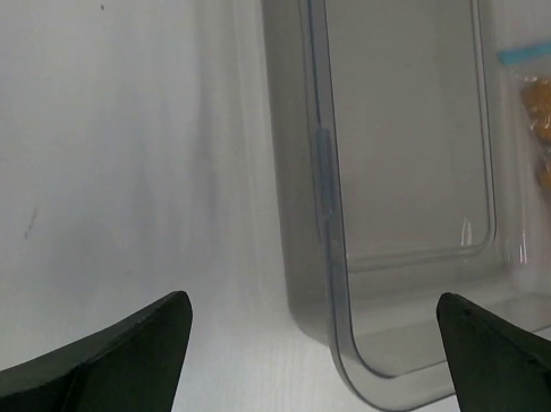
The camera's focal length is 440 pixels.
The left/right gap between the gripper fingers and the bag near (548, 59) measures 9.1in right.
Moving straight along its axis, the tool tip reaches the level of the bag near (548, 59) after 14.2in.
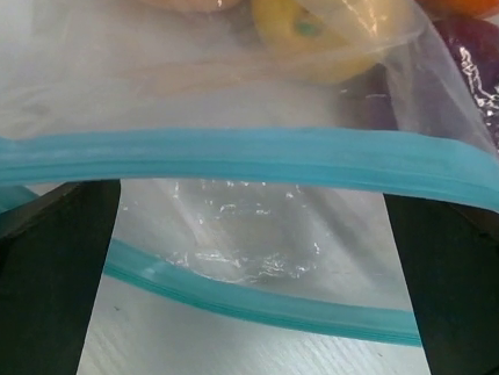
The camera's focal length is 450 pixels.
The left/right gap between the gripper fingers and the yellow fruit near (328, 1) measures 1.1in right.
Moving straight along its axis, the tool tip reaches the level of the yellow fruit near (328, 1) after 2.8in.
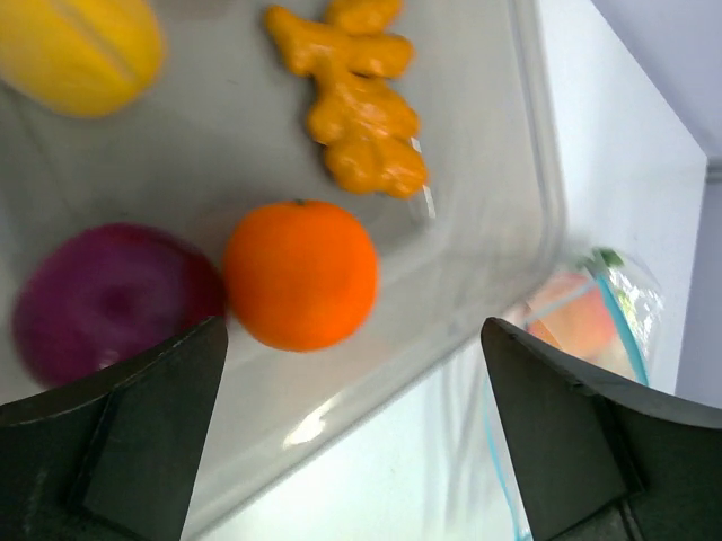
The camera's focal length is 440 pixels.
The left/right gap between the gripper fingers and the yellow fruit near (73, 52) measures 3.8in left.
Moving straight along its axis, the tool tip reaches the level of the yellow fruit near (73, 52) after 2.8in.
